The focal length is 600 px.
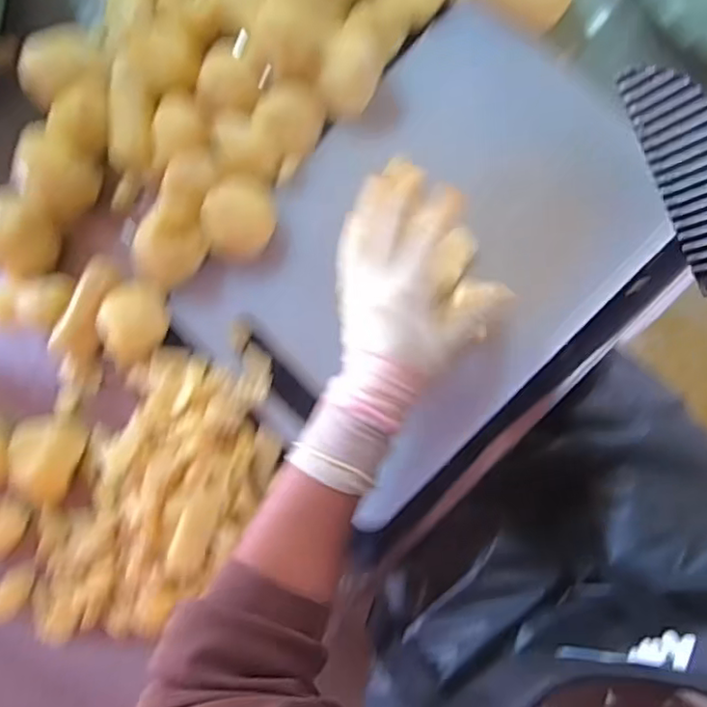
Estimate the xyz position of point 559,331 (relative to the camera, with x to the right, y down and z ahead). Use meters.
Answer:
(0.168, -0.018, 0.466)

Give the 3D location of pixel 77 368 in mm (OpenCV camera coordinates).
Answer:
(-241, 14, 563)

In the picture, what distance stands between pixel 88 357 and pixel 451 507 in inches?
13.62

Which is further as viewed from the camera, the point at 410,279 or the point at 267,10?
the point at 267,10

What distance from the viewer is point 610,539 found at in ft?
1.51

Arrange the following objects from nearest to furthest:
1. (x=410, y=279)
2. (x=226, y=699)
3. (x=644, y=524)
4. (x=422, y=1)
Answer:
(x=226, y=699) < (x=410, y=279) < (x=644, y=524) < (x=422, y=1)

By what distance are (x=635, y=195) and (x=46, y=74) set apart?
498 millimetres

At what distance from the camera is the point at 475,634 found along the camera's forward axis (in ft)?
1.46

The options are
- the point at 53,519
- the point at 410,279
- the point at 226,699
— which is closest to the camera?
the point at 226,699

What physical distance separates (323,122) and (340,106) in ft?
0.08

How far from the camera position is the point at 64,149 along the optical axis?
1.780 feet

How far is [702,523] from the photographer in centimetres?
43.9

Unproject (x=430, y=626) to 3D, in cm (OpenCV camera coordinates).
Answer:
(6.4, 21.7, 47.0)

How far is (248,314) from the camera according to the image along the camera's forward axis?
52.7 cm

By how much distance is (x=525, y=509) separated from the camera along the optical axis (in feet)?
1.59

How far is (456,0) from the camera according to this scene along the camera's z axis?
0.50m

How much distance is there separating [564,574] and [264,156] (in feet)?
1.39

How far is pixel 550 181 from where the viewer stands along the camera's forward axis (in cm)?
46.1

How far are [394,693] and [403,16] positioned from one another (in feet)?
1.78

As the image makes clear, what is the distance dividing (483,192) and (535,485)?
0.25 metres

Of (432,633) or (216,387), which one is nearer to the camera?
(432,633)

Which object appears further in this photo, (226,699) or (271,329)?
(271,329)

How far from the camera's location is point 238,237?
1.693 ft
